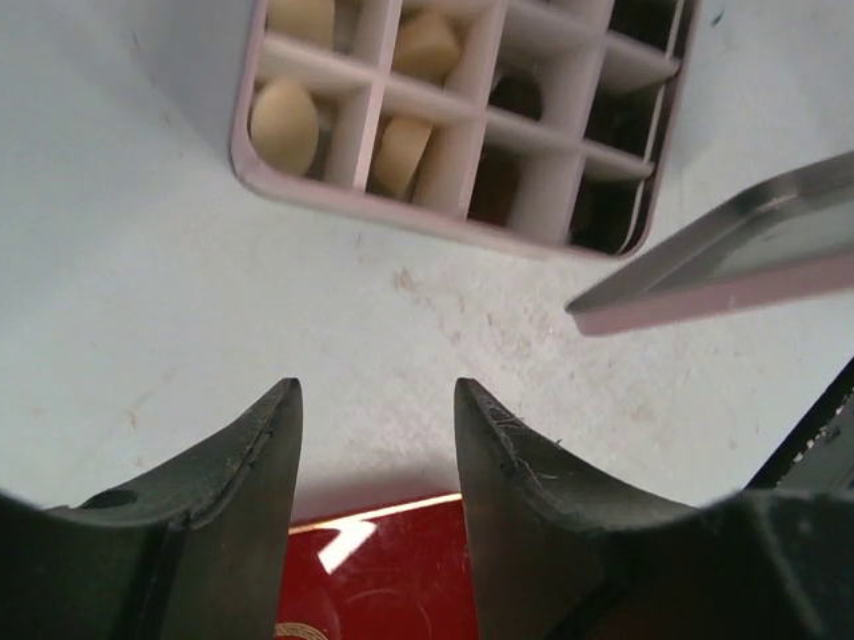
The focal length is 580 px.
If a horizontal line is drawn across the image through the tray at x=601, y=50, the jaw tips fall below it.
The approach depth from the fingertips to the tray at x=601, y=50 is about 16 cm.
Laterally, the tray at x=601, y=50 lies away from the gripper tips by 9 cm right.
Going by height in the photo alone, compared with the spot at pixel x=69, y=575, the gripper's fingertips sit higher.
